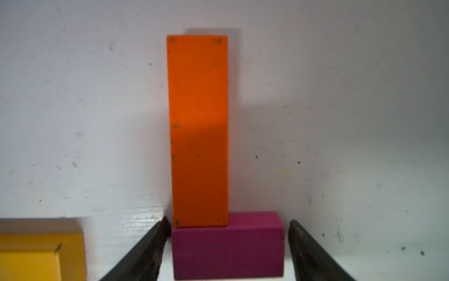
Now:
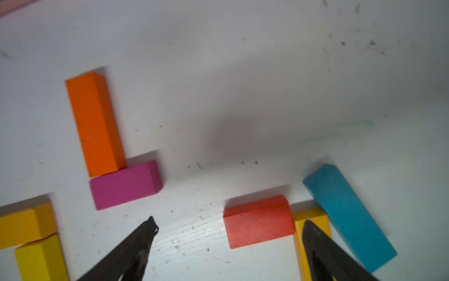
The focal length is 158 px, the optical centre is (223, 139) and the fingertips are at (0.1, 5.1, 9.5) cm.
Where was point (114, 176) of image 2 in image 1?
[218, 235]
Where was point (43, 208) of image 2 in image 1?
[72, 251]
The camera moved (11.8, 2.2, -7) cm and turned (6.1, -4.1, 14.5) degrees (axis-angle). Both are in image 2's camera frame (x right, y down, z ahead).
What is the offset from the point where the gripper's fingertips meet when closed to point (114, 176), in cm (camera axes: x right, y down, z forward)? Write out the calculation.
In image 1: (218, 235)
Lens distortion: small
With the camera's turn undone = (218, 235) rotated by (-6.1, 4.1, -14.5) degrees = (258, 257)
Disparity in x = 258 - 114 = 144 px
Pixels from centre = 258 - 223 = 35 px
Depth = (focal length * move right - pixels from centre * move ahead) / disparity = (158 * 11.8 - 35 * (-7)) / 144 = (1864.4 - (-245)) / 144 = 2109.4 / 144 = 14.6 cm
Right of the camera: about -10.1 cm
Down from the camera: about 3.2 cm
Offset = (right, down, depth) - fingertips = (-10.1, 3.2, 14.6) - (0.1, 5.1, 9.5) = (-10.2, -1.9, 5.1) cm
Is that point where the fingertips would close? no
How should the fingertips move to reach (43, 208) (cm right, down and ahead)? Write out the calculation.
In image 1: (72, 251)
Lens distortion: small
With the camera's turn undone = (72, 251) rotated by (-6.1, 4.1, -14.5) degrees = (114, 306)
Disparity in y = 306 - 208 = 98 px
Pixels from centre = 306 - 139 = 167 px
Depth = (focal length * move down - pixels from centre * move ahead) / disparity = (158 * 2.2 - 167 * (-7)) / 98 = (347.6 - (-1169)) / 98 = 1516.6 / 98 = 15.5 cm
Right of the camera: about -17.8 cm
Down from the camera: about 6.3 cm
Offset = (right, down, depth) - fingertips = (-17.8, 6.3, 15.5) - (0.1, 5.1, 9.5) = (-17.9, 1.2, 6.0) cm
Is that point where the fingertips would close? no
